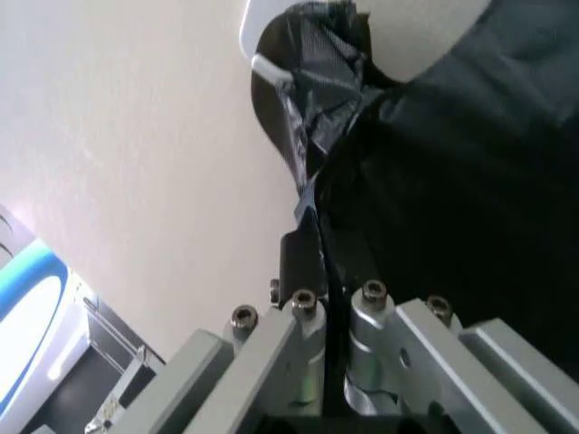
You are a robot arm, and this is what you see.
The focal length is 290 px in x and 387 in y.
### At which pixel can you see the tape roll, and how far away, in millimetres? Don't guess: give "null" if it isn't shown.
null

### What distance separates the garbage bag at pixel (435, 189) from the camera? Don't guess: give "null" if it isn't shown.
142 millimetres.

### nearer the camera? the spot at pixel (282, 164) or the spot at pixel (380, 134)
The spot at pixel (380, 134).

